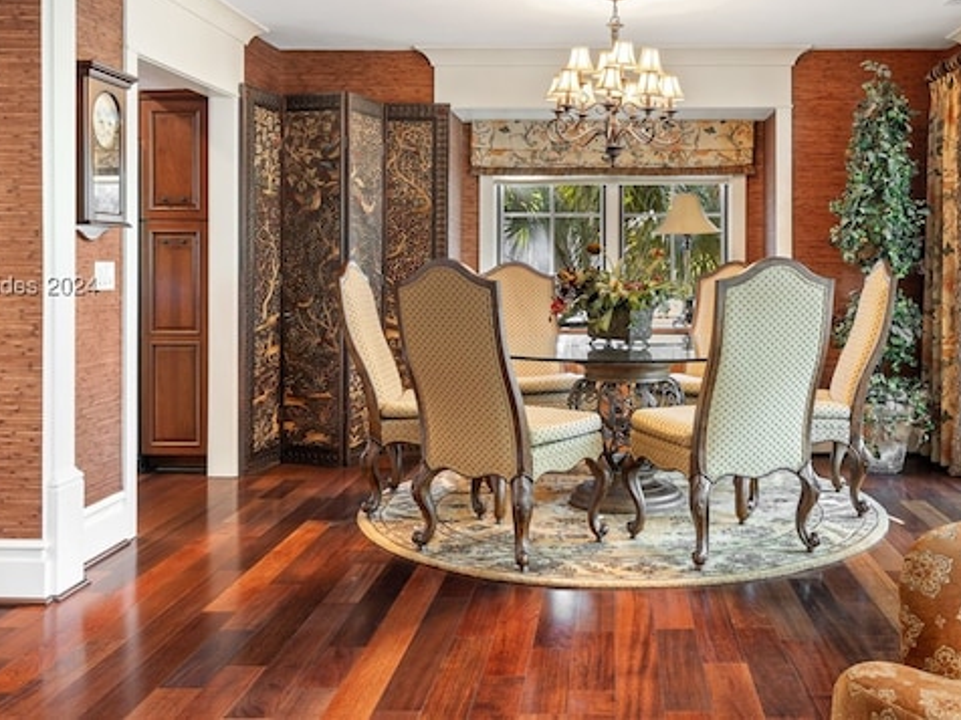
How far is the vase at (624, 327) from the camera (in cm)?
455.3
